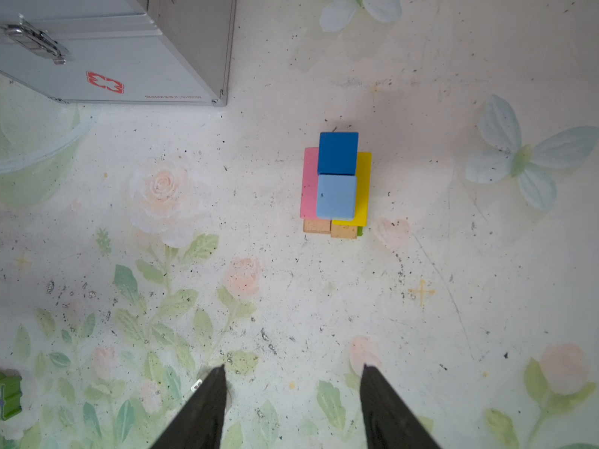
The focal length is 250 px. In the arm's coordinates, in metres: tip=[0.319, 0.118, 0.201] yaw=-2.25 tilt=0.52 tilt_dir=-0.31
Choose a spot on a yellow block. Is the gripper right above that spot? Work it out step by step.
Yellow block: at (364, 156)
Spot straight below the gripper: (326, 287)
Gap right in the picture ≈ 0.037 m
Gap up in the picture ≈ 0.118 m
Picture right, in the arm's axes = (cos(yaw), sin(yaw)) = (cos(-2.25), sin(-2.25)) = (-0.628, -0.778)
Picture up, in the arm's axes = (-sin(yaw), cos(yaw)) = (0.778, -0.628)
Move = gap right * picture right + gap up * picture up = 0.037 * (-0.628, -0.778) + 0.118 * (0.778, -0.628) = (0.069, -0.103) m
Goal = tip + move = (0.319, 0.118) + (0.069, -0.103) = (0.388, 0.015) m
Distance to move = sqrt(0.069^2 + (-0.103)^2) = 0.124 m
Lined up (within 0.02 m)? 0.124 >= 0.02, so no
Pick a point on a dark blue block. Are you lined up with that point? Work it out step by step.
Dark blue block: at (339, 144)
Spot straight below the gripper: (326, 287)
Gap right in the picture ≈ 0.017 m
Gap up in the picture ≈ 0.118 m
Picture right, in the arm's axes = (cos(yaw), sin(yaw)) = (cos(-2.25), sin(-2.25)) = (-0.628, -0.778)
Picture up, in the arm's axes = (-sin(yaw), cos(yaw)) = (0.778, -0.628)
Move = gap right * picture right + gap up * picture up = 0.017 * (-0.628, -0.778) + 0.118 * (0.778, -0.628) = (0.081, -0.087) m
Goal = tip + move = (0.319, 0.118) + (0.081, -0.087) = (0.400, 0.031) m
Distance to move = sqrt(0.081^2 + (-0.087)^2) = 0.119 m
Lined up (within 0.02 m)? 0.119 >= 0.02, so no
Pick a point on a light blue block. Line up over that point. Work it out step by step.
Light blue block: at (334, 204)
Spot straight below the gripper: (326, 287)
Gap right in the picture ≈ 0.013 m
Gap up in the picture ≈ 0.075 m
Picture right, in the arm's axes = (cos(yaw), sin(yaw)) = (cos(-2.25), sin(-2.25)) = (-0.628, -0.778)
Picture up, in the arm's axes = (-sin(yaw), cos(yaw)) = (0.778, -0.628)
Move = gap right * picture right + gap up * picture up = 0.013 * (-0.628, -0.778) + 0.075 * (0.778, -0.628) = (0.050, -0.057) m
Goal = tip + move = (0.319, 0.118) + (0.050, -0.057) = (0.369, 0.061) m
Distance to move = sqrt(0.050^2 + (-0.057)^2) = 0.076 m
Lined up before moving (within 0.02 m)? 0.076 >= 0.02, so no
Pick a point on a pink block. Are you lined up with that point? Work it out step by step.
Pink block: at (309, 192)
Spot straight below the gripper: (326, 287)
Gap right in the picture ≈ -0.011 m
Gap up in the picture ≈ 0.090 m
Picture right, in the arm's axes = (cos(yaw), sin(yaw)) = (cos(-2.25), sin(-2.25)) = (-0.628, -0.778)
Picture up, in the arm's axes = (-sin(yaw), cos(yaw)) = (0.778, -0.628)
Move = gap right * picture right + gap up * picture up = -0.011 * (-0.628, -0.778) + 0.090 * (0.778, -0.628) = (0.077, -0.048) m
Goal = tip + move = (0.319, 0.118) + (0.077, -0.048) = (0.396, 0.070) m
Distance to move = sqrt(0.077^2 + (-0.048)^2) = 0.091 m
Lined up (within 0.02 m)? 0.091 >= 0.02, so no
